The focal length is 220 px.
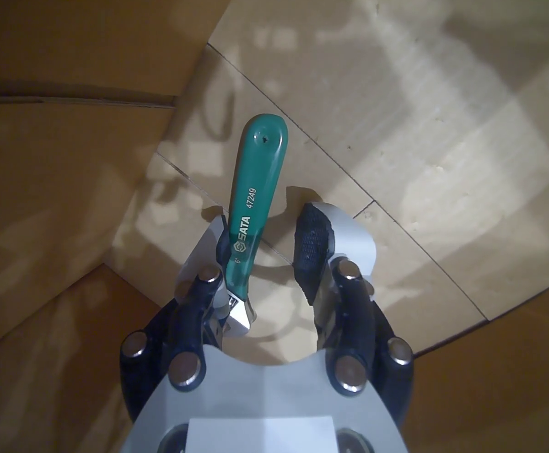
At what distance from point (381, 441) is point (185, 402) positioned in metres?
0.07

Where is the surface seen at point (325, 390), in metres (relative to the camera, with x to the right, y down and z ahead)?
(0.017, 0.057, 0.076)

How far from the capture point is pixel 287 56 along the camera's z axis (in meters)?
0.24

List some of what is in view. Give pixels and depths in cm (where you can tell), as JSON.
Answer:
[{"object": "wrench", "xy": [257, 180]}, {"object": "box", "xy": [422, 148], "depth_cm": 25.4}]

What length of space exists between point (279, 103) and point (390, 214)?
0.20 m

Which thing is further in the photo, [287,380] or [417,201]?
[417,201]

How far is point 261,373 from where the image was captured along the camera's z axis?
78 millimetres

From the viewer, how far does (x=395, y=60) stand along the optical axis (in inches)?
8.93

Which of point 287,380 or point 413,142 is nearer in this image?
point 287,380

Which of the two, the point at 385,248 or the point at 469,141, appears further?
the point at 385,248

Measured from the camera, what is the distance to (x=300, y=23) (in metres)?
0.23

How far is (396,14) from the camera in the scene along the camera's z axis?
0.686ft

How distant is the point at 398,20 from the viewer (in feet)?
0.69

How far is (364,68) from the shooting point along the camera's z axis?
0.24m

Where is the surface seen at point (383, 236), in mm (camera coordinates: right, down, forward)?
(152, 15, 306)

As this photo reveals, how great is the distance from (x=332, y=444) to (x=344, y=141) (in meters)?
0.28

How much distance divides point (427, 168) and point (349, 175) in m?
0.09

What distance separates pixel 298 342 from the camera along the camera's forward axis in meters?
0.42
